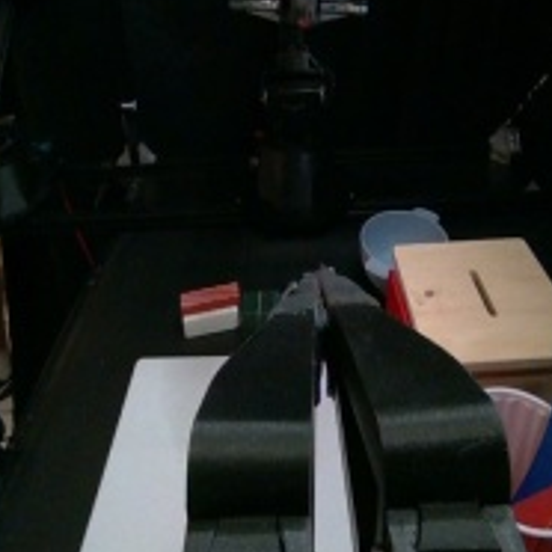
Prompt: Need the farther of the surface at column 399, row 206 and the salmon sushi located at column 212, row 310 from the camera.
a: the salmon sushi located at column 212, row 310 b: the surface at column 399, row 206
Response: b

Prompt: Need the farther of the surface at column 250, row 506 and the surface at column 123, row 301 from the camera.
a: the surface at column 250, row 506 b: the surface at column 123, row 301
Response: b

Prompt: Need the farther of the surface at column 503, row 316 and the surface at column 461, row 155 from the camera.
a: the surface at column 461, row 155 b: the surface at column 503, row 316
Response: a

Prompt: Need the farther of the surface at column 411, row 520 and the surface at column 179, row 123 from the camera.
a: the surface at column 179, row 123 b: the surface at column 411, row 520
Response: a

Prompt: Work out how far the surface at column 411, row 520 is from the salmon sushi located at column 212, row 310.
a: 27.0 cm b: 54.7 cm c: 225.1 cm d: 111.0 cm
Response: b

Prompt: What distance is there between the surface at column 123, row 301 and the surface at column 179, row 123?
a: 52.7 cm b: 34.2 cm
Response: b

